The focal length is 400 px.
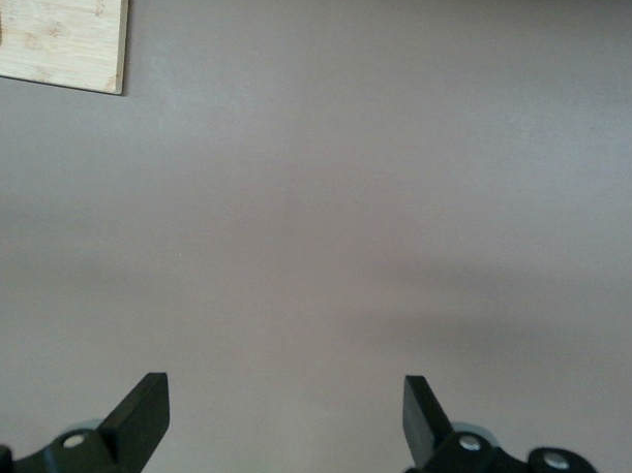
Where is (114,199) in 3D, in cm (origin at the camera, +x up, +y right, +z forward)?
(5.1, -28.0, 55.5)

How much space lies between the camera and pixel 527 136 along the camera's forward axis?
0.526m

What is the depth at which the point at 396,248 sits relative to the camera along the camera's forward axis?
55.8 cm

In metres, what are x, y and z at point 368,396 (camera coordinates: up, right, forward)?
(-0.241, 0.080, 0.601)

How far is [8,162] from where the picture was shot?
54.8cm

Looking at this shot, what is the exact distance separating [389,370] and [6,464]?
54.3 centimetres

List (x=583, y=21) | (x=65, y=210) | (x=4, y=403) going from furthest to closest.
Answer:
1. (x=4, y=403)
2. (x=65, y=210)
3. (x=583, y=21)

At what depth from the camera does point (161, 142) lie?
539 mm

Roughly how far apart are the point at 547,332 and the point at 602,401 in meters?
0.145

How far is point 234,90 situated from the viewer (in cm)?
52.4

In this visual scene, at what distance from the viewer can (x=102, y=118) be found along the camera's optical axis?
21.06 inches

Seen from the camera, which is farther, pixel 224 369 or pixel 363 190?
pixel 224 369

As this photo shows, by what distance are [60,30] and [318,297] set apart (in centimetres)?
48.3

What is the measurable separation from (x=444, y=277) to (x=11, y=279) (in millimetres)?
625

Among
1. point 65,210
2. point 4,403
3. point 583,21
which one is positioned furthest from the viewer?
point 4,403

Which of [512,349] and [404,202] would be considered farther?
[512,349]

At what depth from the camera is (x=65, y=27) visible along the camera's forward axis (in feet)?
1.650

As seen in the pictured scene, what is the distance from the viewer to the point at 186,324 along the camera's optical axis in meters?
0.586

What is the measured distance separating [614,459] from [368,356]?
418 millimetres

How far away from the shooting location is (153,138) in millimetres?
538

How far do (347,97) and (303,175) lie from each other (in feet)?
0.380

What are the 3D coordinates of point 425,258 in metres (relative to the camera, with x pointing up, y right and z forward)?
(-0.031, 0.153, 0.560)
